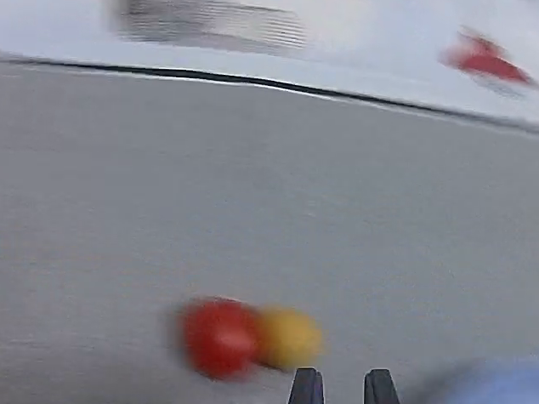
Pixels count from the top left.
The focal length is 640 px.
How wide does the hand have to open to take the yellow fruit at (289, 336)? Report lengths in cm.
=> 2.7
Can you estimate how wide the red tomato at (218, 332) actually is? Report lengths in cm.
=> 3.0
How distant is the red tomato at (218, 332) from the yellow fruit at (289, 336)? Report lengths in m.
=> 0.031
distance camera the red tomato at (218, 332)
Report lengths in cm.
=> 24.5
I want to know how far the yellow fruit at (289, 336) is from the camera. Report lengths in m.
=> 0.259
